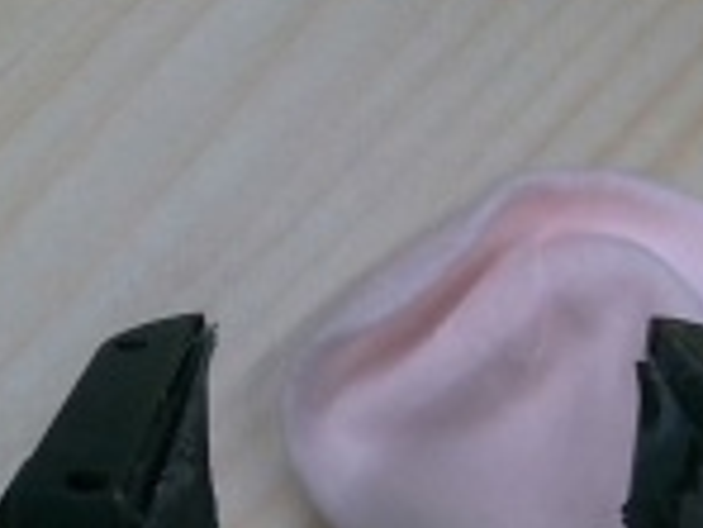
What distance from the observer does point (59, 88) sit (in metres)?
0.165

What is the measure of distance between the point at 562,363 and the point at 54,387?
0.073 meters

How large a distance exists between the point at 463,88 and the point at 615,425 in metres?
0.058

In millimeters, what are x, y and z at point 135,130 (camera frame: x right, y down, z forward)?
(-34, -20, 162)

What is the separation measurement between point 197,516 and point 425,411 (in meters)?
0.056

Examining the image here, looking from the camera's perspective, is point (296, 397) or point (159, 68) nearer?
point (296, 397)

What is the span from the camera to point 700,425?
0.090 meters

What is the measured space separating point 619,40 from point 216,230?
7.1 cm

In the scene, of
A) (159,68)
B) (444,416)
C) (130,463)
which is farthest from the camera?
(159,68)

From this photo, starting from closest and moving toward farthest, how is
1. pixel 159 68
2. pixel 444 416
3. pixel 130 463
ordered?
pixel 130 463, pixel 444 416, pixel 159 68

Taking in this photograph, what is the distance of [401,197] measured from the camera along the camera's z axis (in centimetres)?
15.7

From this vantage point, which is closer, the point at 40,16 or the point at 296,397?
the point at 296,397

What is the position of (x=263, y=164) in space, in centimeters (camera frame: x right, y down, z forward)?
(-1.3, -1.5, 15.9)

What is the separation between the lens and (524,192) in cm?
15.7

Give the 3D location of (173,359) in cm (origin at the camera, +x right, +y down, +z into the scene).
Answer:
(-1.6, 0.9, 9.2)

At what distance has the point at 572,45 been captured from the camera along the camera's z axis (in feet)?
0.548

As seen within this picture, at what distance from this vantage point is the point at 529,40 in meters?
0.167

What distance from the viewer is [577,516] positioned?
0.454 ft

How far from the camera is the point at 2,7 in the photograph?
171 millimetres

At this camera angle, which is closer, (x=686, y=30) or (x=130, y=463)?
(x=130, y=463)

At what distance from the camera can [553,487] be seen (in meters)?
0.140
